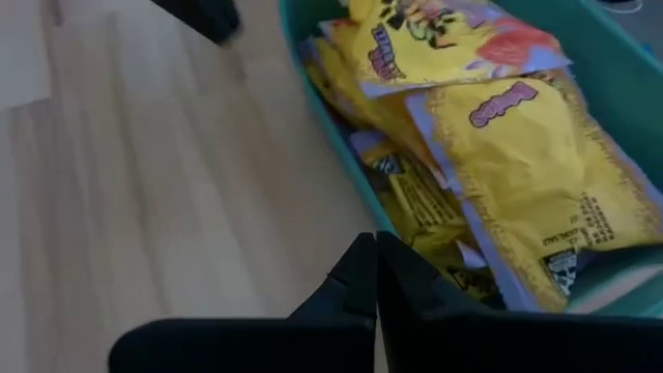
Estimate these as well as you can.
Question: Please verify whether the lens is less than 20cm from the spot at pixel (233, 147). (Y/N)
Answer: Y.

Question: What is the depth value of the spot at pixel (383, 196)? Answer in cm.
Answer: 13.0cm.

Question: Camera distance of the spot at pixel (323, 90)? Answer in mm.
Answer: 141mm.

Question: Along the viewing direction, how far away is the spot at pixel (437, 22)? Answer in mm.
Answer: 119mm.

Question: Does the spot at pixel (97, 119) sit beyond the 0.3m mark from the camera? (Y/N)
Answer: N.

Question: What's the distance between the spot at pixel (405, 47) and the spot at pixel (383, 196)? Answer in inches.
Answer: 2.1in.

